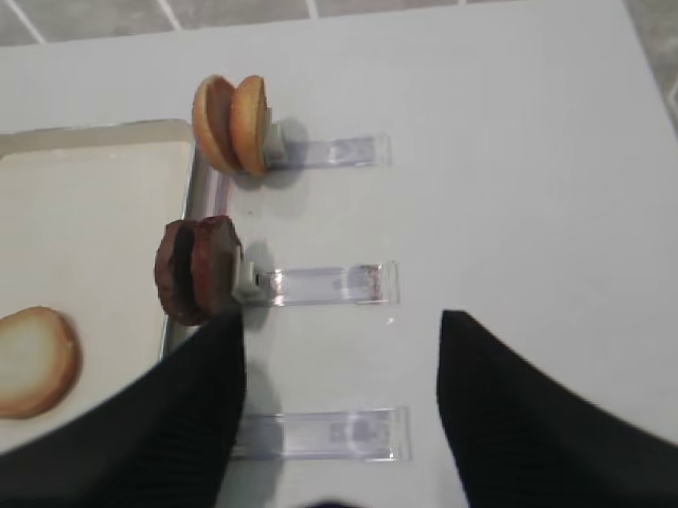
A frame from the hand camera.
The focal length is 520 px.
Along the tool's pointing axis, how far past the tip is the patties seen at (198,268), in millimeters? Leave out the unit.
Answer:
253
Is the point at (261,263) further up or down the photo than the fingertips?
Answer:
up
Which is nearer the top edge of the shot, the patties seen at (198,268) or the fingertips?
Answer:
the patties seen at (198,268)
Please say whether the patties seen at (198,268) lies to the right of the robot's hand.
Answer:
no
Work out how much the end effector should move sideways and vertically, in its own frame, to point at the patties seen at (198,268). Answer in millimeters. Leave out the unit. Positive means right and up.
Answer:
-107, -98
